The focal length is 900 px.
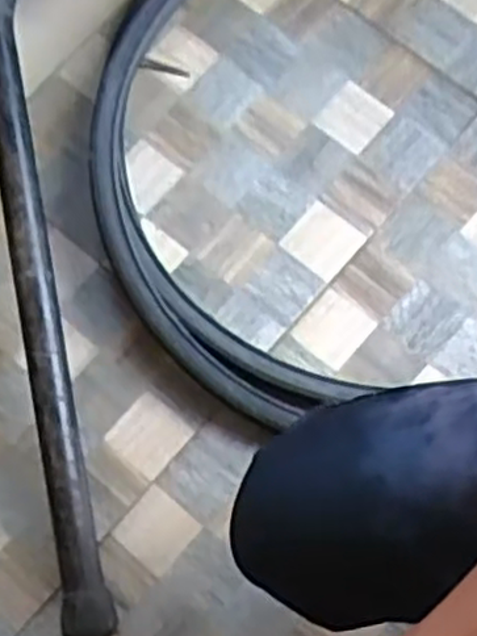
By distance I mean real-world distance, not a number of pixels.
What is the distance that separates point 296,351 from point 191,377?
0.352ft

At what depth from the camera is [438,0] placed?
3.293ft

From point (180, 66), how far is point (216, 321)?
0.301 metres

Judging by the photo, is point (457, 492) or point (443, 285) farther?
point (443, 285)

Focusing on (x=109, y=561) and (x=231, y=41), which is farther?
(x=231, y=41)

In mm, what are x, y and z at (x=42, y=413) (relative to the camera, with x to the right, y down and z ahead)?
(-182, 91, 864)

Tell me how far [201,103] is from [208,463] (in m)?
0.398

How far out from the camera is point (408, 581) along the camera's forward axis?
1.894 feet

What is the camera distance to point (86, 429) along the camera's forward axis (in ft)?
3.010

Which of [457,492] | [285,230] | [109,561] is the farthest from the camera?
[285,230]

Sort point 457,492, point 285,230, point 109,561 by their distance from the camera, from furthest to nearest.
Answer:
point 285,230
point 109,561
point 457,492

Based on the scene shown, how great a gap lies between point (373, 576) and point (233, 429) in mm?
322

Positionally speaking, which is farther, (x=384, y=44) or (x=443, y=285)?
(x=384, y=44)

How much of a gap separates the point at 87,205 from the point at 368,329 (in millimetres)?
327

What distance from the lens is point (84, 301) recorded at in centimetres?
96.6

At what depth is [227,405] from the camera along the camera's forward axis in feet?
2.906

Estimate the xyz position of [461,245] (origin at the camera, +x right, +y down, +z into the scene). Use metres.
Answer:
(0.229, -0.075, 0.911)

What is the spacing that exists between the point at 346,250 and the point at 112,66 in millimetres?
314

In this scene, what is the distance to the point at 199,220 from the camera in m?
0.971

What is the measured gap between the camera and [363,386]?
0.865 metres

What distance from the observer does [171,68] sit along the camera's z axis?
103.7cm

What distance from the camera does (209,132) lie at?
100.8cm

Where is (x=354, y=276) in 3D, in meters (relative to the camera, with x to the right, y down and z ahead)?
(0.119, -0.042, 0.919)
